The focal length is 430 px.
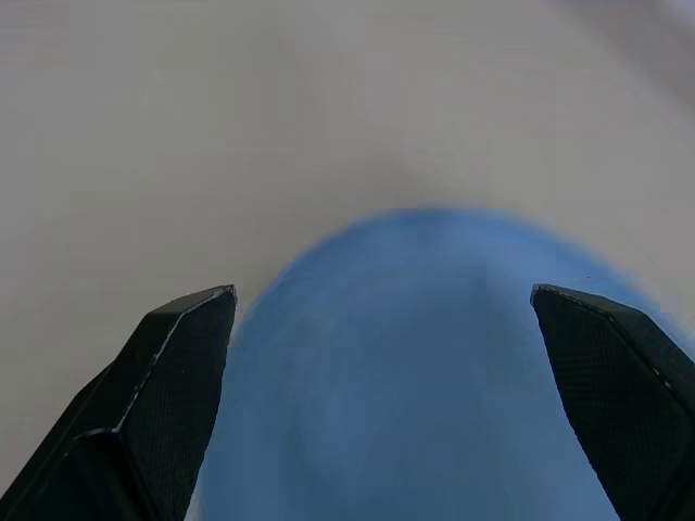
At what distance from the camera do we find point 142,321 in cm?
7.4

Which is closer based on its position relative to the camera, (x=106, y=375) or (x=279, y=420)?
(x=106, y=375)

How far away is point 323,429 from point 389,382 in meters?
0.026

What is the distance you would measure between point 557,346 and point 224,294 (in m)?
0.074

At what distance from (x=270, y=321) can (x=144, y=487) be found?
3.25 inches

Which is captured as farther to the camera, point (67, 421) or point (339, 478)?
point (339, 478)

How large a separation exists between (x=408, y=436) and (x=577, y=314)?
6.7 centimetres

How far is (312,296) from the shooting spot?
149 mm

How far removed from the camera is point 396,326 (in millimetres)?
149

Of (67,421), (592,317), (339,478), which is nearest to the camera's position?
(67,421)

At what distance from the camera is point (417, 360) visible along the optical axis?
14.4cm

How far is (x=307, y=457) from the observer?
4.85 inches

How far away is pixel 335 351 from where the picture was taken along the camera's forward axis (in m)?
0.140

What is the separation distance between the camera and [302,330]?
0.142m

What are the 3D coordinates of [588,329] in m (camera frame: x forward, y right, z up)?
(0.081, 0.046, -0.013)

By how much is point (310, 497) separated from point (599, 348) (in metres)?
0.085

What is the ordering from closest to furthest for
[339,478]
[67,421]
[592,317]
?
[67,421]
[592,317]
[339,478]

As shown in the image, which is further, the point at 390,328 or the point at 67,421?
the point at 390,328

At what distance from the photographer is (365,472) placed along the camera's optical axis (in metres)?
0.123

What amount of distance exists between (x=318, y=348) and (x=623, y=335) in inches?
3.54

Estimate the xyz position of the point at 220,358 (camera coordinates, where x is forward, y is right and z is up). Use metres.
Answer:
(0.090, -0.027, -0.020)

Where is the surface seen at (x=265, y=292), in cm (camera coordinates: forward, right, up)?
(14.8, -2.8, -1.0)

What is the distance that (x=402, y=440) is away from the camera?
0.129 metres
